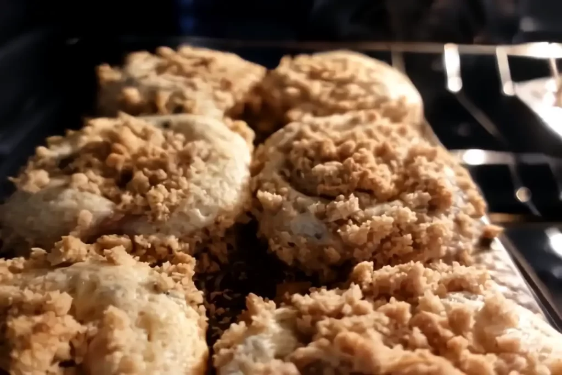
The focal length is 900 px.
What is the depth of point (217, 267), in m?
0.324
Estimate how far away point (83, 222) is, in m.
0.305
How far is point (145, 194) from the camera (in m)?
0.312
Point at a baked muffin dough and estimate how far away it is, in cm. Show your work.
Position in the image: (361, 195)
Edge pixels: (252, 182), (484, 212)
Apparent size = sqrt((484 - 252)^2 + (212 - 182)^2) = 234 px
Actual size: about 8.3 cm
Distance = focal length * actual size / apparent size = 900 * 8.3 / 234 = 31.9 cm
